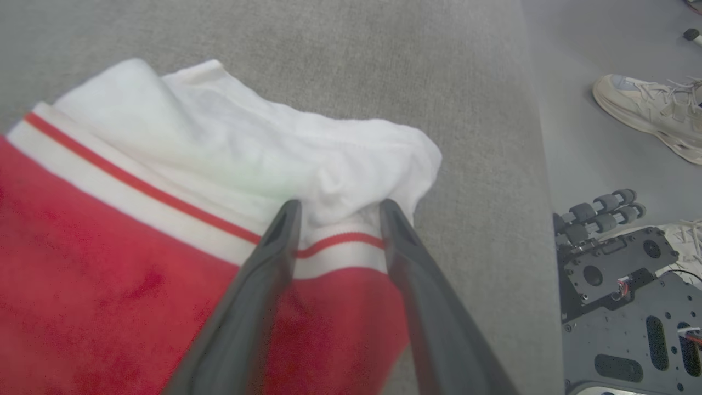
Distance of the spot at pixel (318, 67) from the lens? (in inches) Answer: ~6.1 inches
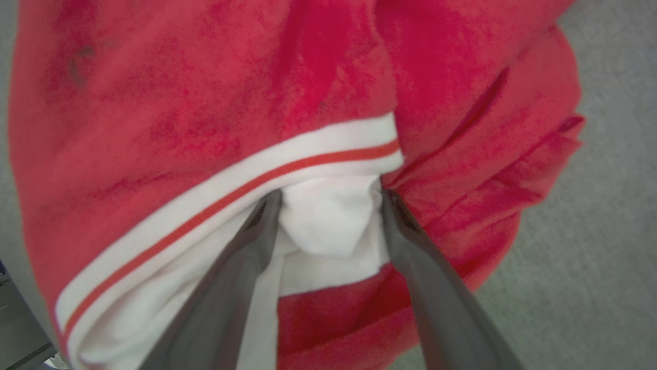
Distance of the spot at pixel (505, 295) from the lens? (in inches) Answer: ~4.1 inches
